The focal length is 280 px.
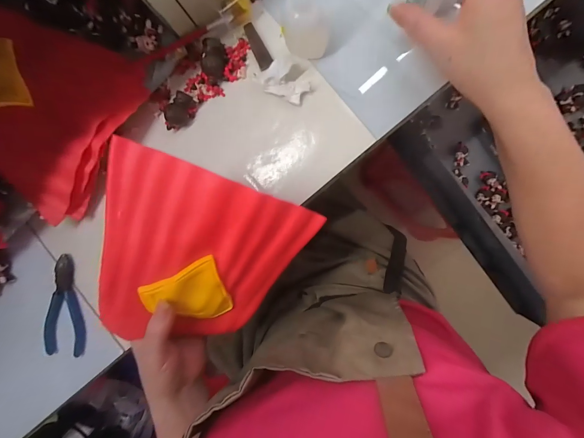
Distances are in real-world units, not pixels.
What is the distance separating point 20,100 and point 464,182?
66.5 centimetres

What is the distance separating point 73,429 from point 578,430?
74.0cm

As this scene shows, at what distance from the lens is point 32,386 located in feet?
1.252

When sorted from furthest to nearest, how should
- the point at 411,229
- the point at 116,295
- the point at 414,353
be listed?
the point at 411,229
the point at 116,295
the point at 414,353

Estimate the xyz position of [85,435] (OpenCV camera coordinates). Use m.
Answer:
(-0.398, 0.419, 0.549)

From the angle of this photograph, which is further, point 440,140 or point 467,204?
point 440,140

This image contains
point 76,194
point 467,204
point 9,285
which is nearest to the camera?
point 76,194

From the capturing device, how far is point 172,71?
12.96 inches

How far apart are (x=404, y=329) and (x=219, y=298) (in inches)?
6.69

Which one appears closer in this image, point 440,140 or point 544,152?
point 544,152

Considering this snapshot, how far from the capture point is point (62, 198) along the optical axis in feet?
1.045

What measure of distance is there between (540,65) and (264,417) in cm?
73.9

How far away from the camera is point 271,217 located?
0.260 m

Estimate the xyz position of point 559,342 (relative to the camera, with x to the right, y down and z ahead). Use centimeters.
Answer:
(19.5, 9.0, 20.3)

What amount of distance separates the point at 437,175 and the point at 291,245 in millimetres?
324

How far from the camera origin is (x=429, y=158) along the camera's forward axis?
472 mm

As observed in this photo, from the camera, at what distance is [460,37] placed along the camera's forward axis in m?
0.226

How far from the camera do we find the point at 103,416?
0.552m

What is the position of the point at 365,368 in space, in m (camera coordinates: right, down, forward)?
(0.053, 0.106, 0.199)

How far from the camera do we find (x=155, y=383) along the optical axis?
0.270 meters

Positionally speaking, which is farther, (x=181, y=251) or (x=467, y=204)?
(x=467, y=204)

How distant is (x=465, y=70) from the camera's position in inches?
9.09

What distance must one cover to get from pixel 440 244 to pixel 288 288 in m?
0.759
